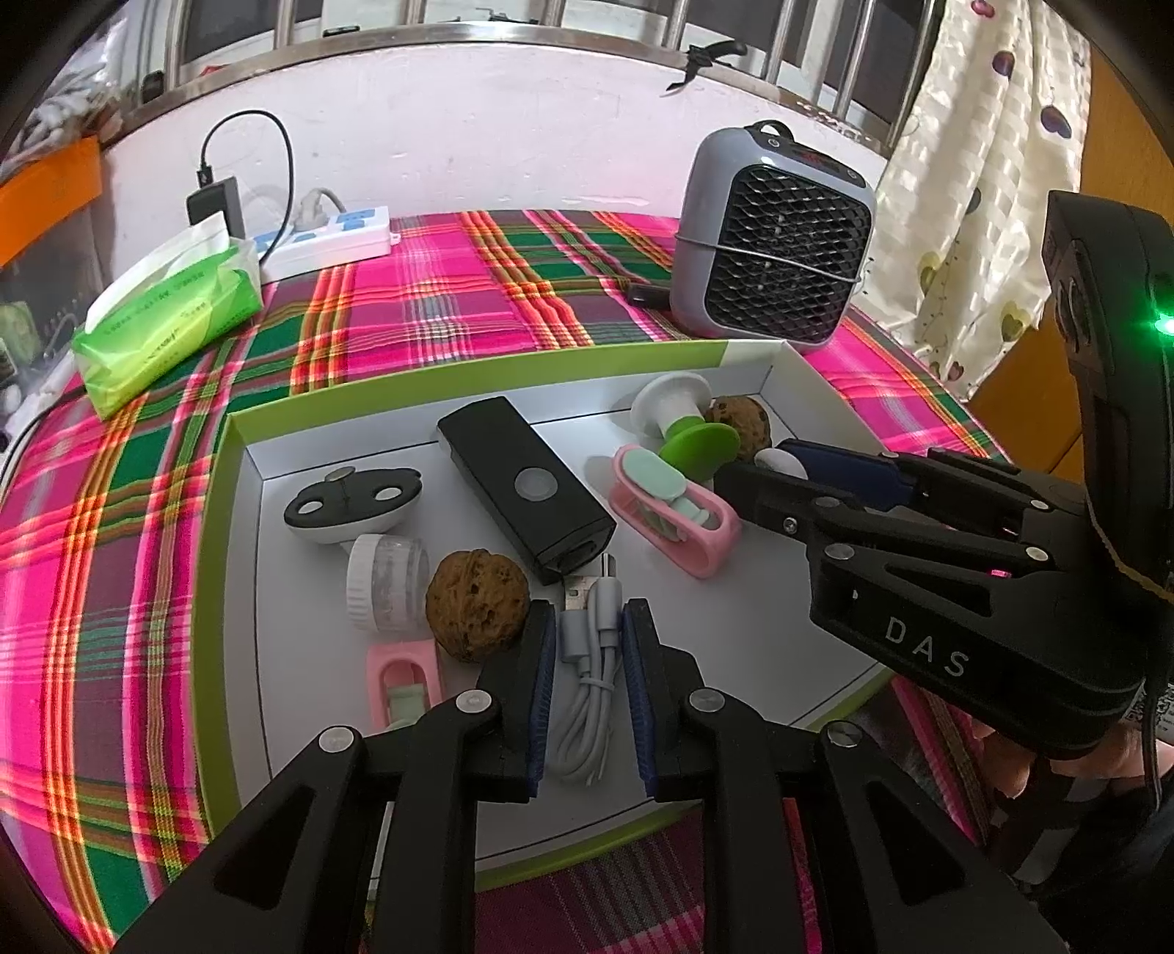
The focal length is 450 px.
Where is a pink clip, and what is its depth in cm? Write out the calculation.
Position in the image: (703, 548)
Opposite edges: (614, 475), (729, 552)
Size in the image = sqrt((729 - 614)^2 + (552 - 475)^2) = 138 px
Actual size: about 4.5 cm
Depth = focal length * actual size / size in the image = 450 * 4.5 / 138 = 14.7 cm
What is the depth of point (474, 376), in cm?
15.1
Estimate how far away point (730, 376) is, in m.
0.20
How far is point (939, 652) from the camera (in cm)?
6.0
